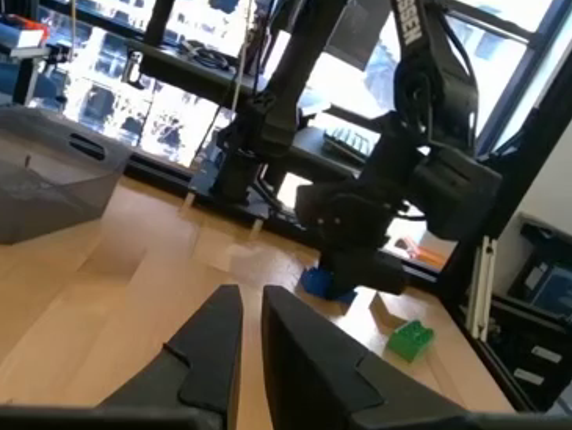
Q1. Could you estimate how far the spot at pixel (80, 292) is from the camera? Measure in millimeters.
A1. 433 mm.

Q2. Need depth of the spot at pixel (144, 388) from the camera. Measure in millimeters.
A2. 61 mm.

Q3. Hey, which is nearer the camera, the spot at pixel (304, 153) or the spot at pixel (105, 24)?
A3. The spot at pixel (304, 153).

Q4. Report the depth value at the spot at pixel (74, 171). Measure in millimeters.
A4. 610 mm.

Q5. Please verify whether the lens is less than 400 mm from the spot at pixel (469, 258).
A5. No.

Q6. distance from camera to the spot at pixel (65, 295)? Measure in millimeters.
A6. 417 mm.

